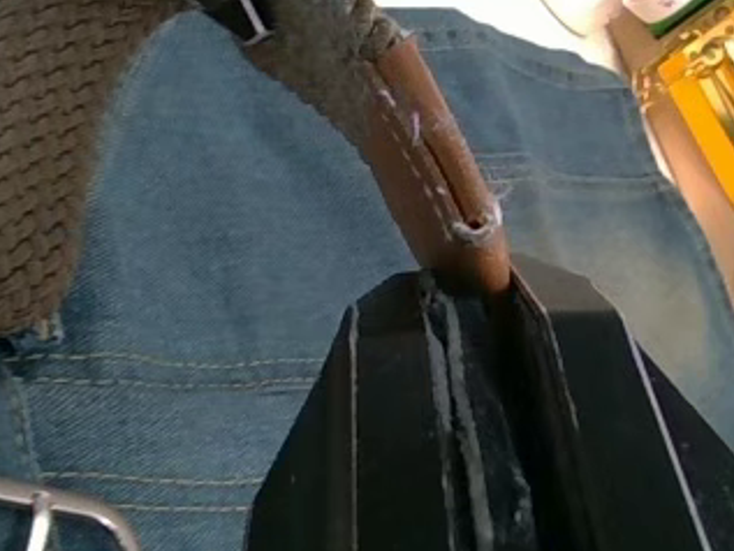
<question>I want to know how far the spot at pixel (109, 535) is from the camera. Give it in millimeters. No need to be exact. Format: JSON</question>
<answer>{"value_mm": 179}</answer>
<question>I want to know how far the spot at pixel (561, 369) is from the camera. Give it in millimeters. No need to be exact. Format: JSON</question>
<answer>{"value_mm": 68}</answer>
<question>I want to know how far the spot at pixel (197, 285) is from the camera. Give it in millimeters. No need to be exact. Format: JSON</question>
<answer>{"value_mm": 243}</answer>
